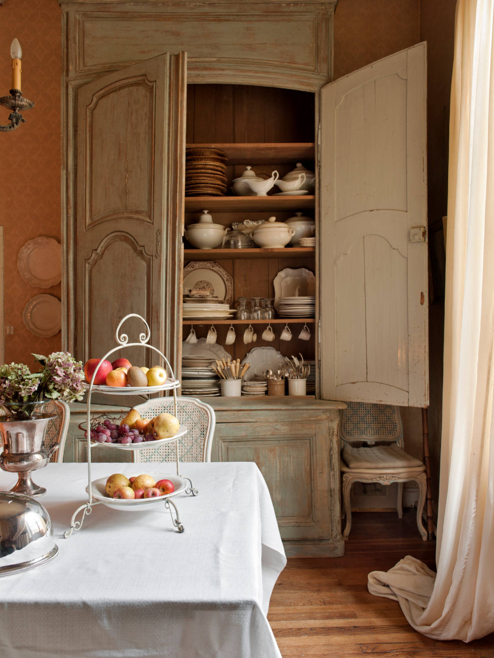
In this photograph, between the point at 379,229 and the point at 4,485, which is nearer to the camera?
the point at 4,485

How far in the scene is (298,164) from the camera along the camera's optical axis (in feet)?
10.1

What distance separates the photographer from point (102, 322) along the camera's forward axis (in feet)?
8.73

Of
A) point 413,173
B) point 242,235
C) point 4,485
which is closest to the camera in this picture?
point 4,485

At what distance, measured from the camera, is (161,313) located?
8.35 ft

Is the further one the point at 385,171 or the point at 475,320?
the point at 385,171

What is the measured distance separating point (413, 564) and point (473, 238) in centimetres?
153

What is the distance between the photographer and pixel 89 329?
8.84ft

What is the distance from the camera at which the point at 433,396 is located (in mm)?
3061

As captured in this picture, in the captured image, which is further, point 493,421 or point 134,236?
point 134,236

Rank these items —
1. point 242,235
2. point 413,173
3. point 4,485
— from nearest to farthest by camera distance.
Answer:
point 4,485 < point 413,173 < point 242,235

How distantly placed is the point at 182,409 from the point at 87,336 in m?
0.80

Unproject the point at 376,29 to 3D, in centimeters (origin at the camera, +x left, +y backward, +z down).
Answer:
(-86, -330, -199)

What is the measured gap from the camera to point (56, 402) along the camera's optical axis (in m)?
2.26

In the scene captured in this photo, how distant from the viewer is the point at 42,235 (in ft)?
11.0

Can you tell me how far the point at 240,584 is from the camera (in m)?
0.97

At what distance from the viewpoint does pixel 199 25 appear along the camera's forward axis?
9.08 ft

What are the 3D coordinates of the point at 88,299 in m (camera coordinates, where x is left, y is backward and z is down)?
(0.86, -2.71, -0.16)

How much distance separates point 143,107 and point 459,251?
173 cm

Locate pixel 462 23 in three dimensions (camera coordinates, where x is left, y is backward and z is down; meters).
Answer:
(-0.90, -2.07, -1.28)

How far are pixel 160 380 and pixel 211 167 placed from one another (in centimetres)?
193

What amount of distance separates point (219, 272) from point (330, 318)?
0.90 m

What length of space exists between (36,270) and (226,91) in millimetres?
1752
